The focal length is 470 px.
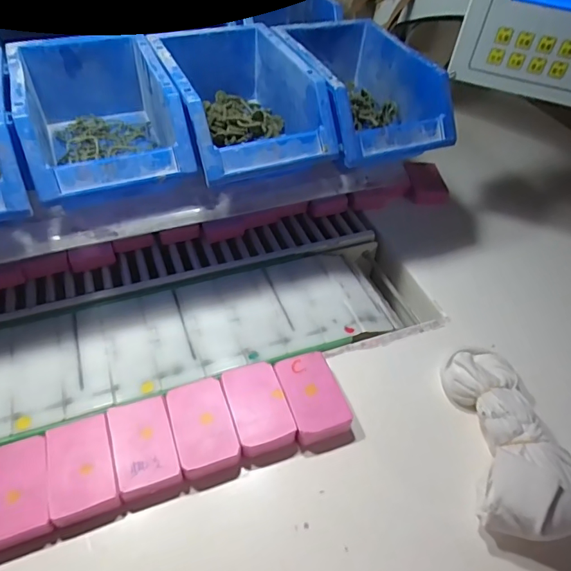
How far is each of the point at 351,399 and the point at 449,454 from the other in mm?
88

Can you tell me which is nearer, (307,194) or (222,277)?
(307,194)

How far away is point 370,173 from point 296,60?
126mm

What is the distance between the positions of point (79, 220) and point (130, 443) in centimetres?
18.2

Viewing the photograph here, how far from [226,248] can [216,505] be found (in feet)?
0.915

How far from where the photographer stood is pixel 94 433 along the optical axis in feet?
1.164

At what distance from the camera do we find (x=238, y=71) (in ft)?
1.673

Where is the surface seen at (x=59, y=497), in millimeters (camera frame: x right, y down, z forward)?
(-157, 147, 324)

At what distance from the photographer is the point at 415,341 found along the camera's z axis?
44.9 centimetres

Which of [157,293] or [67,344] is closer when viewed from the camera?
[67,344]

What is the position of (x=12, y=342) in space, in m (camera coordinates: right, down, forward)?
(-0.246, 0.051, 0.420)

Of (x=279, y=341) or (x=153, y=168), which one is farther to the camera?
(x=279, y=341)

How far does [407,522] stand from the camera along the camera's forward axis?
339 millimetres

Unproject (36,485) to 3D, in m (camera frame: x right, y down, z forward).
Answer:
(-0.175, 0.140, 0.327)

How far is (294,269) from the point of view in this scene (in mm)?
504

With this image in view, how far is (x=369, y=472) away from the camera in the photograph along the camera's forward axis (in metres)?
0.364

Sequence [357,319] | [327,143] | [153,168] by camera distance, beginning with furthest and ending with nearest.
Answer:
1. [357,319]
2. [327,143]
3. [153,168]

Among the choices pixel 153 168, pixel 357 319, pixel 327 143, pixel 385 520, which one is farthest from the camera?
pixel 357 319

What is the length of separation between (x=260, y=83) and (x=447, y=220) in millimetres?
285

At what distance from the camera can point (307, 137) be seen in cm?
41.1

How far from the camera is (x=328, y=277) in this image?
1.642ft

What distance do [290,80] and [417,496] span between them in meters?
0.377

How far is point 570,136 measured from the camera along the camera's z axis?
29.14 inches
